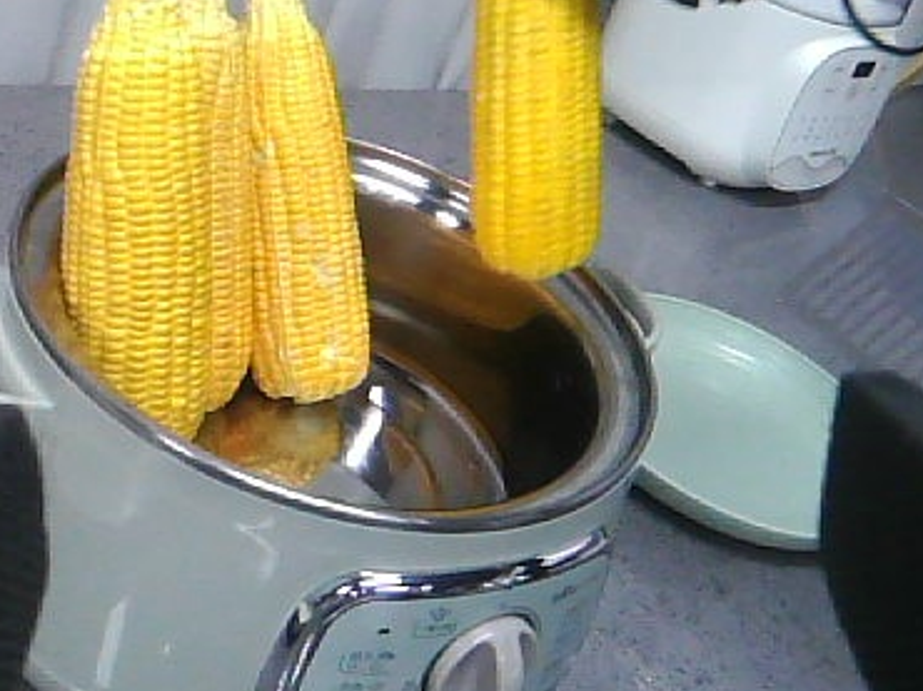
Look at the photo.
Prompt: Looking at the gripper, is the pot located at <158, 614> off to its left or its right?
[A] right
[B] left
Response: [B]

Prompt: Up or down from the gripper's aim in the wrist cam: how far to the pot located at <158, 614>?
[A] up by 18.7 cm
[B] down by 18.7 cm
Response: [B]

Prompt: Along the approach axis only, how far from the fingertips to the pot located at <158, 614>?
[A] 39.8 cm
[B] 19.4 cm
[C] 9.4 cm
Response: [B]

